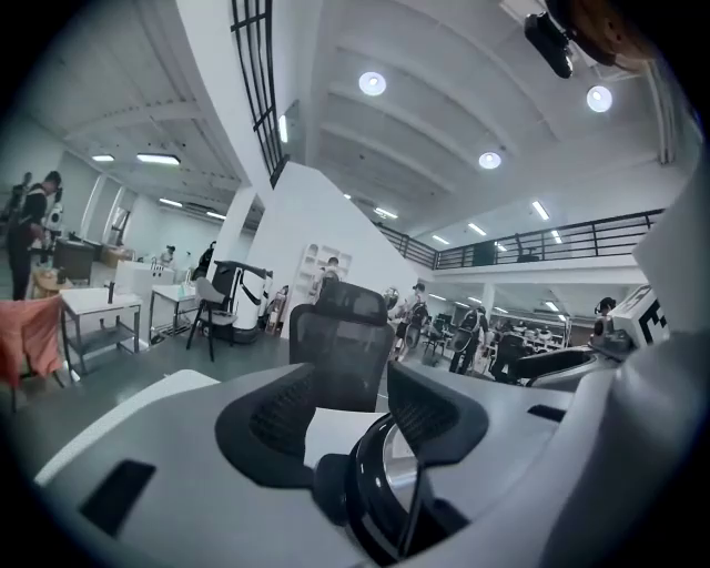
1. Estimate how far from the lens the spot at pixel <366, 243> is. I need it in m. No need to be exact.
3.9
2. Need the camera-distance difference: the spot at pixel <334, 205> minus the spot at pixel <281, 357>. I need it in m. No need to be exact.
1.6
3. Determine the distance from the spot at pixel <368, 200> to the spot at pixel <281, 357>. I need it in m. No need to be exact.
8.0
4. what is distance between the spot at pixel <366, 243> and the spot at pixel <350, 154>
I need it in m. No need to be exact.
4.4
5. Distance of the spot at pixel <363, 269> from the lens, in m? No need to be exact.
3.8
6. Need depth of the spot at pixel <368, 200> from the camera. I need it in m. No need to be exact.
8.0
